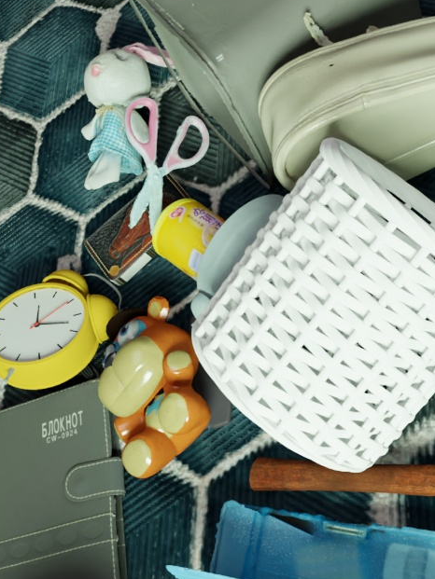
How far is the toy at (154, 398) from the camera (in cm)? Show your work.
Endpoints: (161, 297), (136, 477)
True span ≈ 17.0 cm
Span in the image = √((161 − 136)² + (477 − 297)²) = 182 px
Focal length ≈ 860 px
Depth = focal length × true span / span in the image = 860 × 17.0 / 182 = 80.3 cm
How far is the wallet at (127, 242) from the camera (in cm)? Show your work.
Endpoints: (99, 269), (187, 192)
True span ≈ 12.6 cm
Span in the image = √((187 − 99)² + (269 − 192)²) = 117 px
Depth = focal length × true span / span in the image = 860 × 12.6 / 117 = 92.6 cm
